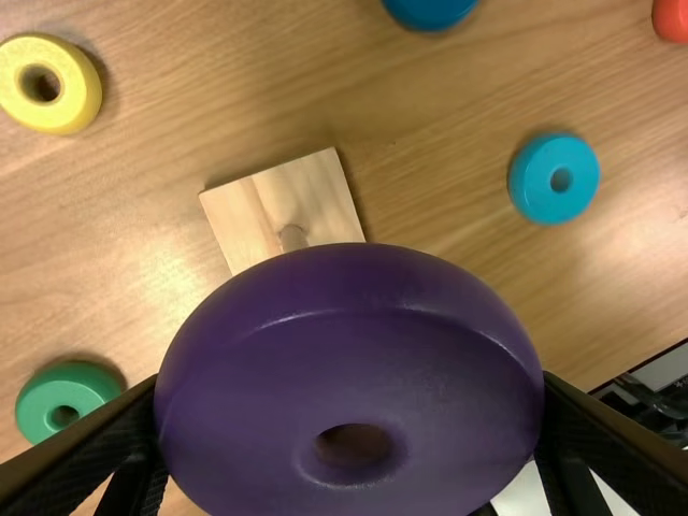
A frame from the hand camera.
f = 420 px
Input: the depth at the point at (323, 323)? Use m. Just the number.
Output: 0.063
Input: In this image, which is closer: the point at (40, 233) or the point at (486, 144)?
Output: point at (40, 233)
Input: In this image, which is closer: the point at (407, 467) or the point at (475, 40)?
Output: point at (407, 467)
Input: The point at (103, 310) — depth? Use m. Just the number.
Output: 0.261
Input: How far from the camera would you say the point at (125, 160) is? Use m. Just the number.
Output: 0.242
